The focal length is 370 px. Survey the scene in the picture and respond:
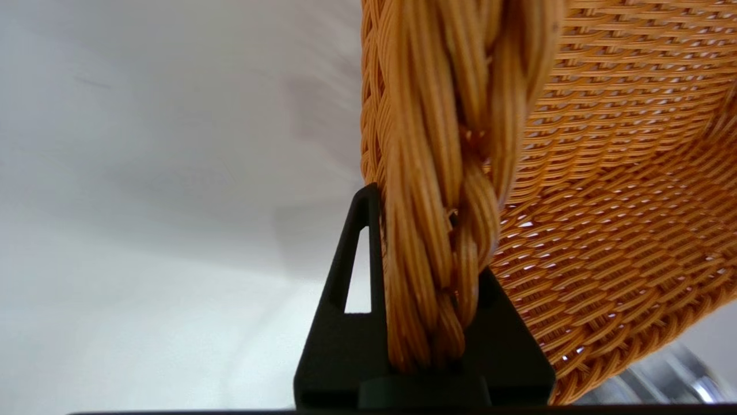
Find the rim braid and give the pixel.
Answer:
[443, 230]

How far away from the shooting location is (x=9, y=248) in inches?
6.35
